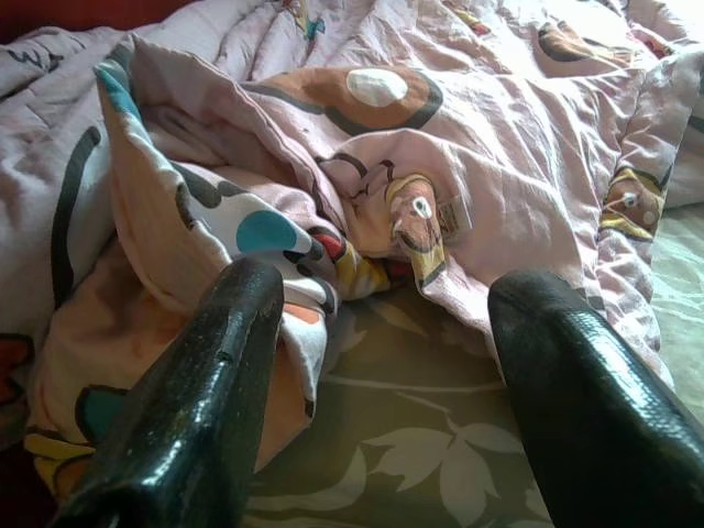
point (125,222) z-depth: 8.2 inches
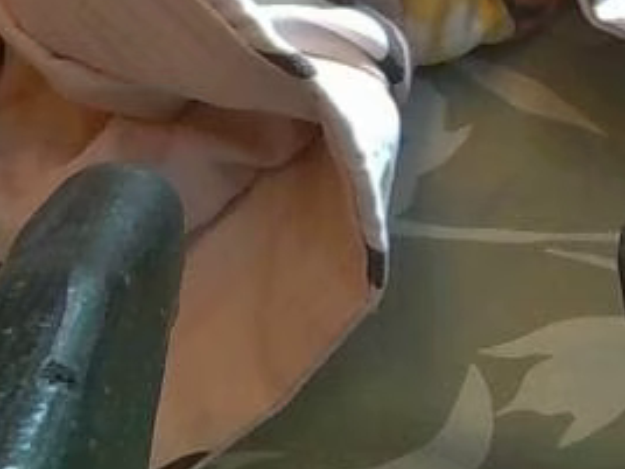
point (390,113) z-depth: 8.3 inches
